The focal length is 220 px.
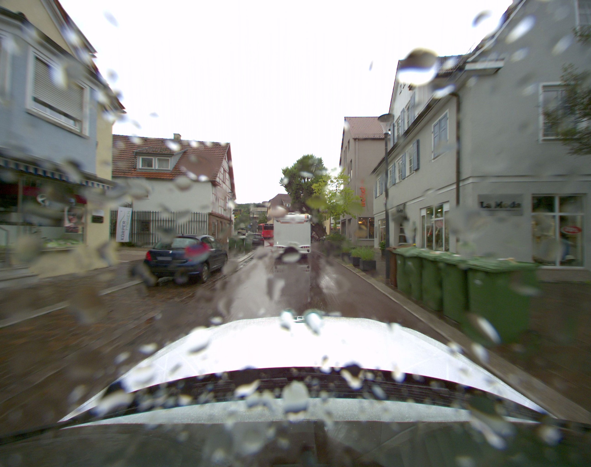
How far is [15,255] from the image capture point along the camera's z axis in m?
5.92

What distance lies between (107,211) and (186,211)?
10.3 m

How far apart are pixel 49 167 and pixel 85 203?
1.53 meters

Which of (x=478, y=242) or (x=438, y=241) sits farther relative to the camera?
(x=438, y=241)

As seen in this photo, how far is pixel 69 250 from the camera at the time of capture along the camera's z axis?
23.8 ft

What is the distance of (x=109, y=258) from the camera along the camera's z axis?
8800 millimetres

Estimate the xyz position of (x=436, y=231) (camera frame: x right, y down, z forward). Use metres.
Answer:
(5.83, -0.04, 9.42)

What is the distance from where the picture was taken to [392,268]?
19.6ft

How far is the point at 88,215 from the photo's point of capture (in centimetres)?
775

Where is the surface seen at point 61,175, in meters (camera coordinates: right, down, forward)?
(-7.02, -1.66, 6.52)

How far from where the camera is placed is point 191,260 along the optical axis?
20.2 ft

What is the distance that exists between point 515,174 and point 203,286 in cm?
976

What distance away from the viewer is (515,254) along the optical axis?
6.60 meters

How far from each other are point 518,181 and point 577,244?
2.59 metres

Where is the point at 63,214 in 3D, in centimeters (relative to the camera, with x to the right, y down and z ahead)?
(-823, -60, 772)

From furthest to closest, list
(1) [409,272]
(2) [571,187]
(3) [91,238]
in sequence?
(3) [91,238]
(2) [571,187]
(1) [409,272]

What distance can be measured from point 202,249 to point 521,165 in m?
9.83

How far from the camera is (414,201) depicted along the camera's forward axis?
35.3 ft

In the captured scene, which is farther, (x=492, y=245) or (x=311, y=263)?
(x=311, y=263)

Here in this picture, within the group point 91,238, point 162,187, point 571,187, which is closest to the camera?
point 571,187

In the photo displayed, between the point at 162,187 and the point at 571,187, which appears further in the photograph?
the point at 162,187

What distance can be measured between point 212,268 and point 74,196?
540cm

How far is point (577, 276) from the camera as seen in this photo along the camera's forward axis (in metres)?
6.39
